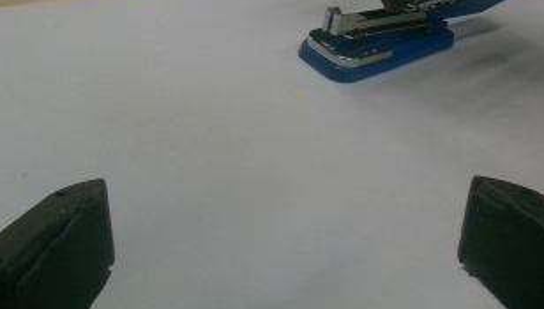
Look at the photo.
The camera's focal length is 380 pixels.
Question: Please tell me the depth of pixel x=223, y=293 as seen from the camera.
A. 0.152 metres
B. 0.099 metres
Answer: A

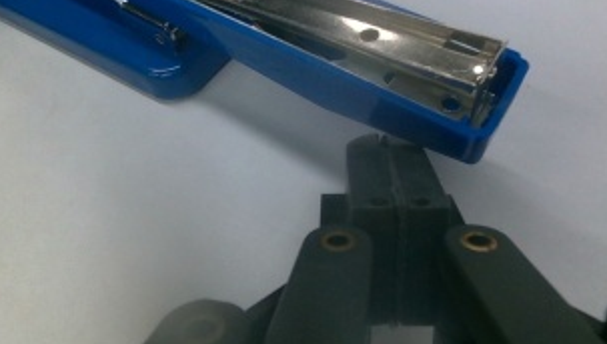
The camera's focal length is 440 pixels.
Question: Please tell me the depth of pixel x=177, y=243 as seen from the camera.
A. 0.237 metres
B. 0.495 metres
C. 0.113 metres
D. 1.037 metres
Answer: C

